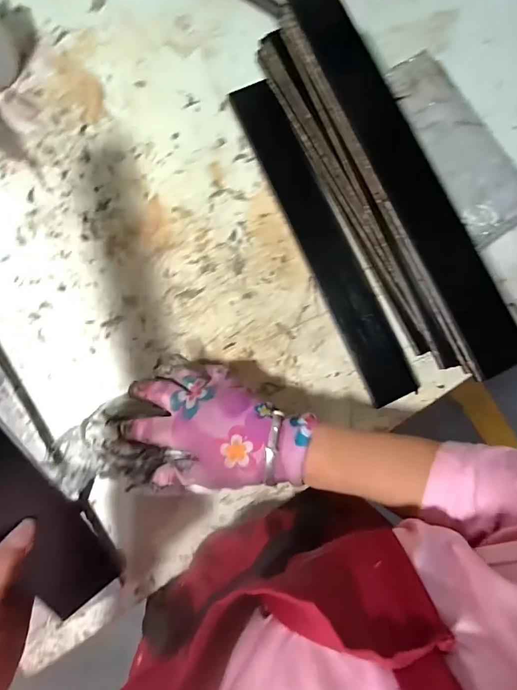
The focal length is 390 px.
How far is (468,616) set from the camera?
0.639 feet

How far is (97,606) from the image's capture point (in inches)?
16.46

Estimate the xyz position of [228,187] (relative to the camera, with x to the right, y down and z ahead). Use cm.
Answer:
(-3.4, -18.4, 46.0)

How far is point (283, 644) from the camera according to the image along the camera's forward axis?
21.2 centimetres

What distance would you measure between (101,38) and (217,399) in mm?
461

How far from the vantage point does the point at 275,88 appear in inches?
17.65

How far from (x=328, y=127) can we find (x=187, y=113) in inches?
7.21

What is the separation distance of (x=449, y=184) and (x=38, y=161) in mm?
456

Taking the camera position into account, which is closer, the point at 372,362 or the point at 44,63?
the point at 372,362

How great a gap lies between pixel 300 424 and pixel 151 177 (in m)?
0.334

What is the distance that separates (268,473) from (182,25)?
0.523 meters

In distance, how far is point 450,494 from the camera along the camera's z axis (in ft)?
0.942

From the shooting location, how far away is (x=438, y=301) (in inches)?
13.63

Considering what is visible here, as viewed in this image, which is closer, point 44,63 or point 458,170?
point 458,170

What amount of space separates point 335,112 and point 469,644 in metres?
0.417

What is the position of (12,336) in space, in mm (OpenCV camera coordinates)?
(-269, -10, 443)

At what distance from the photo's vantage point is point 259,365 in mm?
438

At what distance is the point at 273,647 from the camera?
212mm

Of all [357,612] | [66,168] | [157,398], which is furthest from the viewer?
[66,168]

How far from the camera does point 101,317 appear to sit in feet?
1.458

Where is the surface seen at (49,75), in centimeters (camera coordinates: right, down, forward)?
(-24.7, -31.9, 47.2)

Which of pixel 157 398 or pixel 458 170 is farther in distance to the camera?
pixel 458 170

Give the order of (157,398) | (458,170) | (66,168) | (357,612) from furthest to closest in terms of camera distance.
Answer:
(66,168) → (458,170) → (157,398) → (357,612)
